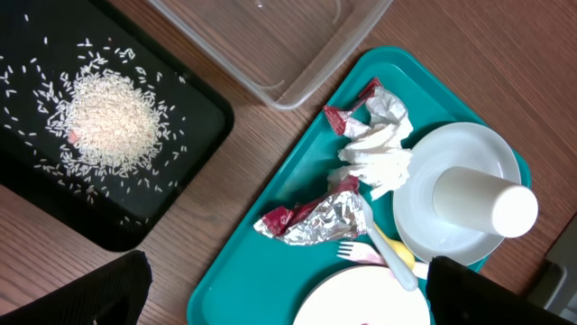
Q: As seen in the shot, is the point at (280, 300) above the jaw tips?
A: no
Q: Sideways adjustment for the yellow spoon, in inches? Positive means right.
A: 5.4
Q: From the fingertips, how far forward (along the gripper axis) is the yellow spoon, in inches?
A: 8.1
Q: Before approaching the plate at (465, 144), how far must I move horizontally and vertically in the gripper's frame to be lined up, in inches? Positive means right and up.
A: (9.0, -2.8)
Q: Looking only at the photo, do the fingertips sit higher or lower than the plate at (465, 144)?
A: lower
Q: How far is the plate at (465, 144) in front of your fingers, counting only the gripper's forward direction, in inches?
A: 11.0
